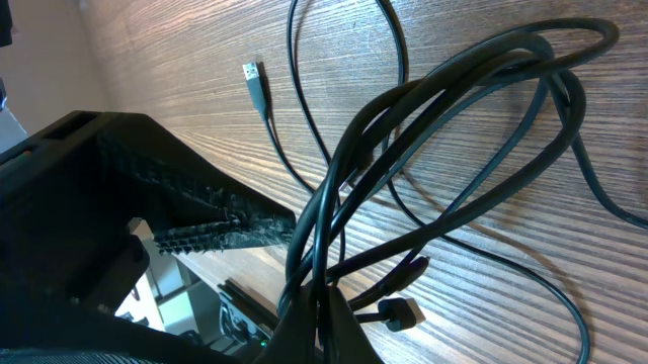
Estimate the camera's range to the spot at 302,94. 0.253 m
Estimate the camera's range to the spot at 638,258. 0.137 m
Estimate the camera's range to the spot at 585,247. 0.150 m
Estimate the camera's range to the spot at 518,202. 0.165 m
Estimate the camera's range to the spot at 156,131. 0.125 m
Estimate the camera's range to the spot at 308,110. 0.254 m
